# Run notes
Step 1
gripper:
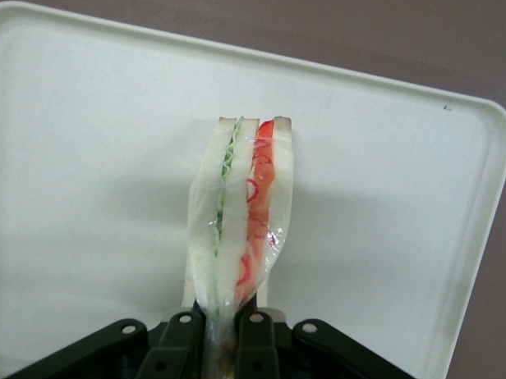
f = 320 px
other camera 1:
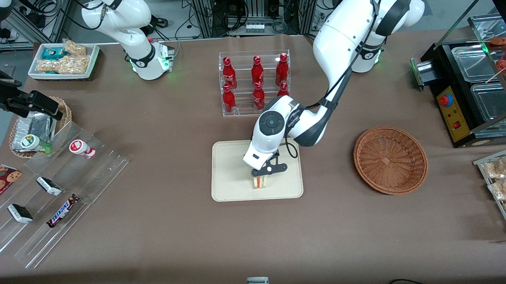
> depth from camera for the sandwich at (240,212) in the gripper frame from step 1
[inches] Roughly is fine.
5 in
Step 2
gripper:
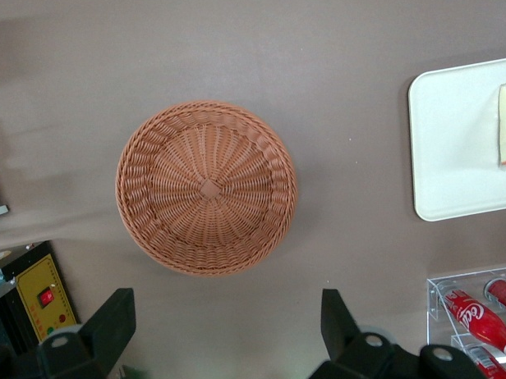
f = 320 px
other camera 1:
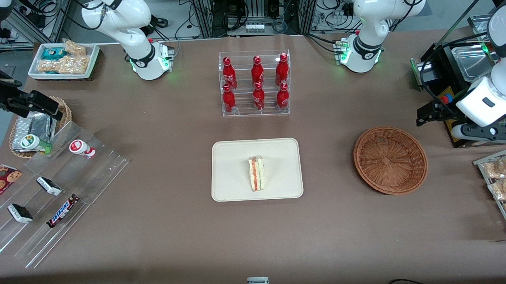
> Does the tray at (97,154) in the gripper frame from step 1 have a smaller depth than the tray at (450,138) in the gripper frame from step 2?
yep
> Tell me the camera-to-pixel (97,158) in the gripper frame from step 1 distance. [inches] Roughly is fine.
9 in
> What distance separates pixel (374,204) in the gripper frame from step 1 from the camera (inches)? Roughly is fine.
10 in
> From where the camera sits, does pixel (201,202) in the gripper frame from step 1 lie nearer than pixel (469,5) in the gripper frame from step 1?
yep
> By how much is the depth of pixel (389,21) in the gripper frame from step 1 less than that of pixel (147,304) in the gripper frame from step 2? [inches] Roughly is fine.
15 in
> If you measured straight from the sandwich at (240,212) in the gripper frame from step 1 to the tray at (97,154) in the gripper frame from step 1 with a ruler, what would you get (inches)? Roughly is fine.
5 in
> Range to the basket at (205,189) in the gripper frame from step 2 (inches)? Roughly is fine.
22 in
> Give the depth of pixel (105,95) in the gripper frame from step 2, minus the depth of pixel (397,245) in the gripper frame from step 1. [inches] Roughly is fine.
11 in
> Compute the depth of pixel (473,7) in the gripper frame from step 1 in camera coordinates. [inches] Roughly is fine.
9 in
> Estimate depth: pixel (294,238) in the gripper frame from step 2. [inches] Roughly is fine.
23 in
